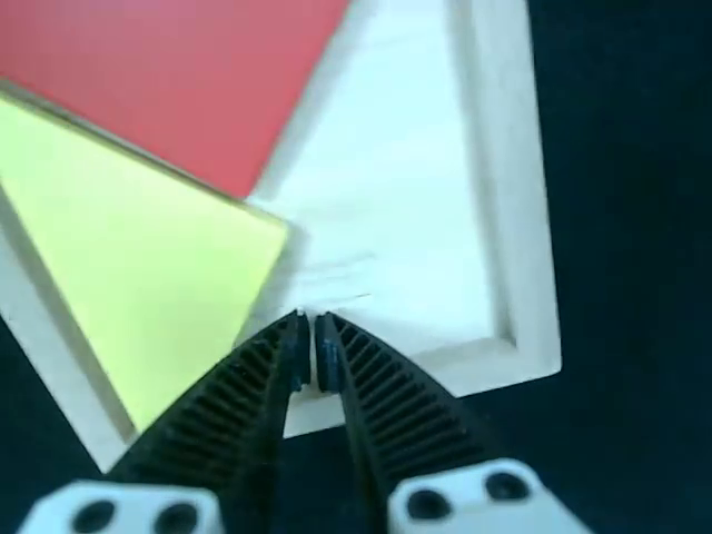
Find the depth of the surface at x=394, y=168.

116 millimeters

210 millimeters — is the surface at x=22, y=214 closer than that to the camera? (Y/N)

Y

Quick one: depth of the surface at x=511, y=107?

112 millimeters

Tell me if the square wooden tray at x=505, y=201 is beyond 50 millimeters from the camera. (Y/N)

Y

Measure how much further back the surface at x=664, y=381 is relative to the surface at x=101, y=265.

30 millimeters

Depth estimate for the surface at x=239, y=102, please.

103 millimeters

